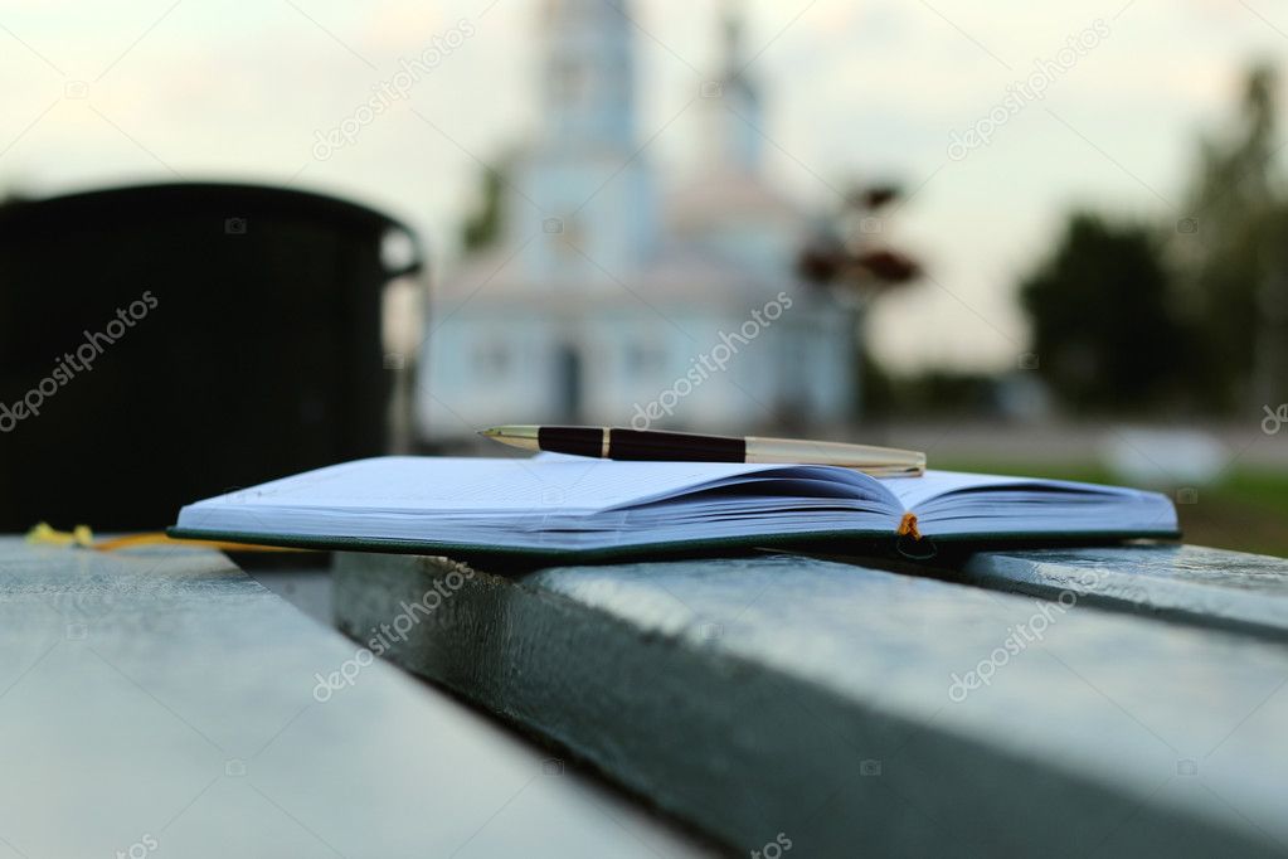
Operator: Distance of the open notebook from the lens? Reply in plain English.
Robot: It's about 47.5 cm away.
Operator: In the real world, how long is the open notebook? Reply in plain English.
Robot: Looks like 27.9 cm.
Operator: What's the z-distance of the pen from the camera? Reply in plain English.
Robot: That's 54.8 cm.
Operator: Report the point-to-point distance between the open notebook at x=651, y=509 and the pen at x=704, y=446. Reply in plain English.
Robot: About 7.6 cm apart.
